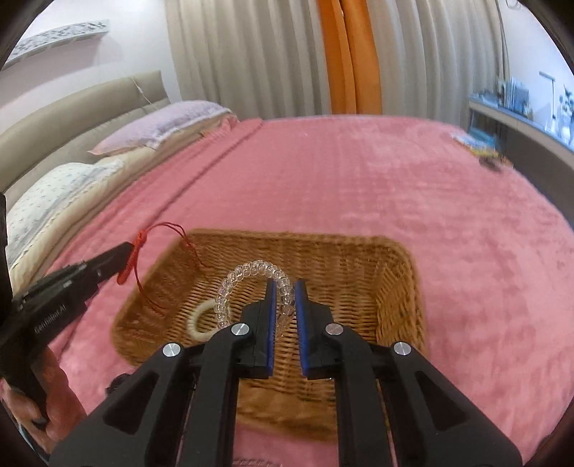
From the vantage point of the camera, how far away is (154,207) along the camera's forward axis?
468mm

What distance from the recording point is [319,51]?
125.1cm

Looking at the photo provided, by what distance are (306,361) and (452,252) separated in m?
0.29

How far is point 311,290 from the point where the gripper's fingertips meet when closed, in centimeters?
11.8

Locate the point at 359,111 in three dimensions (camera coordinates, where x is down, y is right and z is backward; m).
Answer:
(-0.980, 0.586, -1.510)

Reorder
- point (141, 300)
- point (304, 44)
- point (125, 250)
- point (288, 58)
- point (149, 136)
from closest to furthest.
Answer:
point (125, 250) < point (141, 300) < point (149, 136) < point (304, 44) < point (288, 58)

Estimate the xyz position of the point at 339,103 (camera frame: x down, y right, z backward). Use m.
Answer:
(-1.044, 0.430, -1.524)

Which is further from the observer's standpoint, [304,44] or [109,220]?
[304,44]

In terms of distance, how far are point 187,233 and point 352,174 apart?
14.31 inches

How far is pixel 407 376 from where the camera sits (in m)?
0.05

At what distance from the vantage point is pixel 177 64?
146.4 cm

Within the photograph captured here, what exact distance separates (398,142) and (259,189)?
51.1 centimetres

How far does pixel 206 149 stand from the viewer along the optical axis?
31.87 inches

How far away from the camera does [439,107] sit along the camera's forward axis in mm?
1269

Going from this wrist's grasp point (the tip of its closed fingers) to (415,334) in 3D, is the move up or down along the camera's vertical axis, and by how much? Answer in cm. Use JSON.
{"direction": "down", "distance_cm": 3.7}

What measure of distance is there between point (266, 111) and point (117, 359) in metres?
1.91

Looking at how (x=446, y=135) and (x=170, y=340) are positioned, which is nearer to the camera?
(x=170, y=340)

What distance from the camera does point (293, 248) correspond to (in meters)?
0.24

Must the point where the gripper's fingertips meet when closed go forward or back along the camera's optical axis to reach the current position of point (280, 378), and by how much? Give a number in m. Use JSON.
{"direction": "forward", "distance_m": 0.039}

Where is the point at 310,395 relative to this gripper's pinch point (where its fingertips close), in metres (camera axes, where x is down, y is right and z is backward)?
(0.101, 0.020, -0.022)

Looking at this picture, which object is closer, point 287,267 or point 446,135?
point 287,267

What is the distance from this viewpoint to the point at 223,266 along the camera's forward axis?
0.28 meters

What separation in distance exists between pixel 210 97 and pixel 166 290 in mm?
2029

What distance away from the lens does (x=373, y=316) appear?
0.20 m

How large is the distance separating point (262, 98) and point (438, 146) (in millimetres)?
1504

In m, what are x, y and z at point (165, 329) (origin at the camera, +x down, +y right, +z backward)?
(0.115, -0.144, -0.218)

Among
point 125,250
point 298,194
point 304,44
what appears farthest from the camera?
point 304,44
